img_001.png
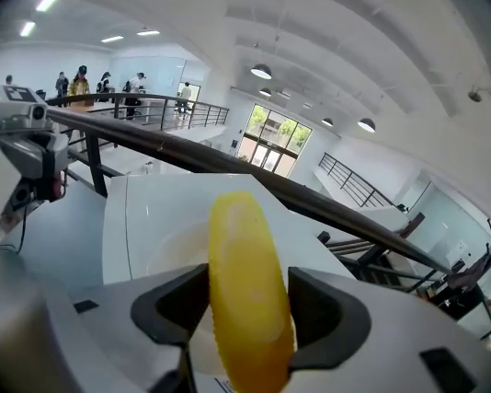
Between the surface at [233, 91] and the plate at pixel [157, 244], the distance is 299.5 inches.
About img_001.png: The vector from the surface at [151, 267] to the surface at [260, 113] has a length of 295.7 inches.
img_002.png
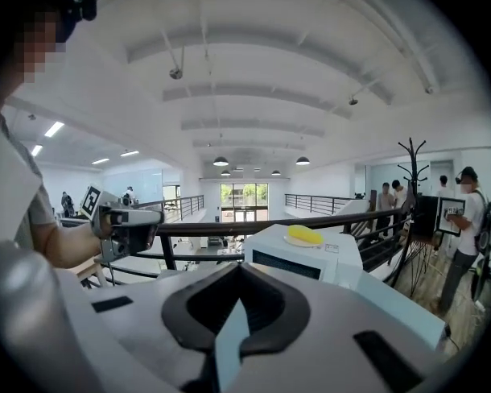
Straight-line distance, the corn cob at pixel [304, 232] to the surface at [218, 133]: 193.5 inches.
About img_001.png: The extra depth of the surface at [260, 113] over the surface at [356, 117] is 72.4 inches.
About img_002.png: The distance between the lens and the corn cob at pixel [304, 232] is 17.2 inches.
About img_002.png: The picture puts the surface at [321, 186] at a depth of 198.8 inches.
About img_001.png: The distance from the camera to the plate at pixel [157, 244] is 5.1 inches.
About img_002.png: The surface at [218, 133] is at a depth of 174.0 inches.
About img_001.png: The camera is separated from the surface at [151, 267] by 4.3 inches.
